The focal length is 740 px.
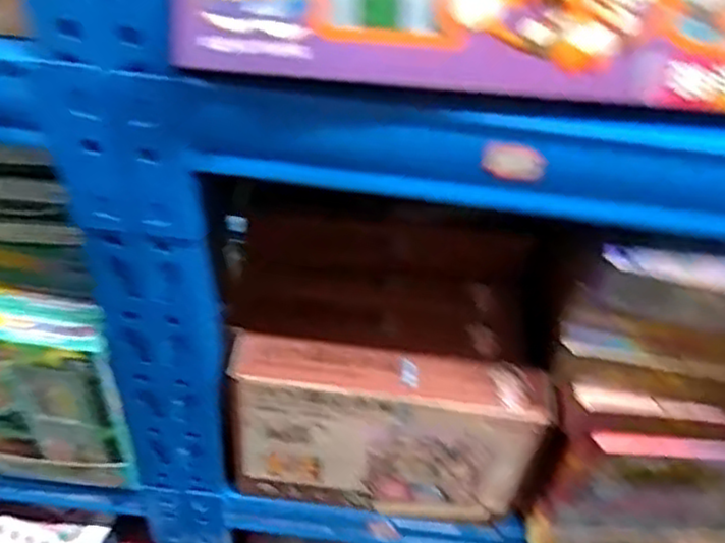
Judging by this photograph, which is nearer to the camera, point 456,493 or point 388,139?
point 388,139

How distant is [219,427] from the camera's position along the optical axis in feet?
2.102

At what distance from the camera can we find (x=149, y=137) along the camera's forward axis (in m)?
0.429

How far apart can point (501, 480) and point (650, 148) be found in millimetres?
344

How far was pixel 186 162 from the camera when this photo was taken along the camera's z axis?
1.432ft

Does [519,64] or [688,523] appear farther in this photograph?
[688,523]

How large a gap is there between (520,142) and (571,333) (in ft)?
0.551

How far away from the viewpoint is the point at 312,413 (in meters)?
0.603

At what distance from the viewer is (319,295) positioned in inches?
25.34

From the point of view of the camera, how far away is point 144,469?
0.688 m

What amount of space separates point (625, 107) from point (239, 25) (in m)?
0.206

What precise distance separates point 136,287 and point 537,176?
0.925 ft

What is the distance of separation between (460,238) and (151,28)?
334mm

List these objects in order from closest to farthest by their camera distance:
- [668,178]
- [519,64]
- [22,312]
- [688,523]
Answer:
[519,64]
[668,178]
[22,312]
[688,523]

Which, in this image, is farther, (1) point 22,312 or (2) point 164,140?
(1) point 22,312

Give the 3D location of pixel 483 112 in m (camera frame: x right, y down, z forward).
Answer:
(0.065, -0.085, 0.397)

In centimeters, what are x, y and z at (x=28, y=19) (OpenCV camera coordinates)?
(-18.2, -13.7, 40.3)

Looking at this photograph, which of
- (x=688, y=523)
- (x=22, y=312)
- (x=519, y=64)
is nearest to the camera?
(x=519, y=64)

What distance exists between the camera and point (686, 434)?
1.798ft

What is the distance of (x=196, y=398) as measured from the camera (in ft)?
2.009

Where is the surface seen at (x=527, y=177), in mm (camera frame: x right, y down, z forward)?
(94, -54, 422)

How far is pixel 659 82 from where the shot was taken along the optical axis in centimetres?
38.5

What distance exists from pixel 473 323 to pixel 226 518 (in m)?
0.321
